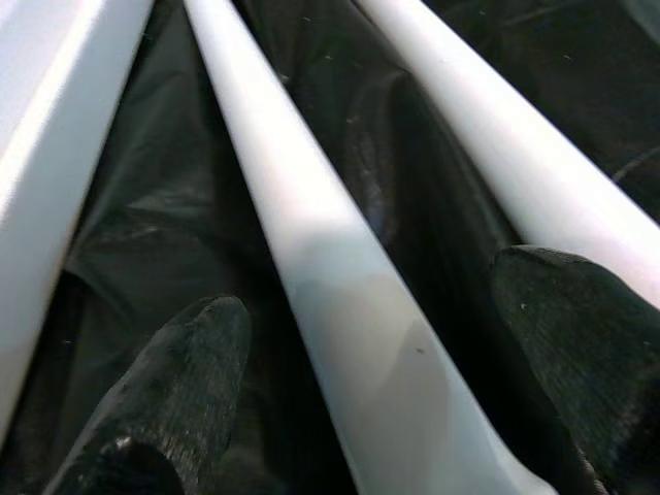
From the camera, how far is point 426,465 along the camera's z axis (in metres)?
0.095

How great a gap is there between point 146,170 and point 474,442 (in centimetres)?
13.9

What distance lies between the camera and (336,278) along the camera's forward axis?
125mm

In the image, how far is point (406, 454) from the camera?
99 millimetres

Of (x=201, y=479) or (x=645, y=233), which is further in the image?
(x=645, y=233)

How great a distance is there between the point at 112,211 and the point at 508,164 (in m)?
0.141

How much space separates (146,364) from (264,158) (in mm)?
92

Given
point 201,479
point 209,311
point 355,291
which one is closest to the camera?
point 201,479

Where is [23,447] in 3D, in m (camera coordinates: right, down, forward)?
(-0.083, 0.055, 0.113)

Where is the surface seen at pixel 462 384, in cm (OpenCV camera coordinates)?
(3.3, 3.4, 10.2)

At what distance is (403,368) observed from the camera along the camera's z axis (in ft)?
0.351

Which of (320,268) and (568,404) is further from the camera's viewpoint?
(320,268)

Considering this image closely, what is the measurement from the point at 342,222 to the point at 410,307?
1.42 inches

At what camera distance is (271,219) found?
0.139 m

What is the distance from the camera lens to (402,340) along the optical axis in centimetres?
11.1

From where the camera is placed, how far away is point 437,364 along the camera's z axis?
105mm

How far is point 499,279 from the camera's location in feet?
0.325

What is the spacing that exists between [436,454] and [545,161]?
104 millimetres

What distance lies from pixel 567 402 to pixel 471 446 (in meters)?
0.028

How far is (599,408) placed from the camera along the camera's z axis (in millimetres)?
65

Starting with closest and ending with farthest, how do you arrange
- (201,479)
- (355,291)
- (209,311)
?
(201,479) → (209,311) → (355,291)

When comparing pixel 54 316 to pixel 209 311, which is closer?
pixel 209 311

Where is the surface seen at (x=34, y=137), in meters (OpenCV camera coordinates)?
(-0.095, -0.034, 0.134)
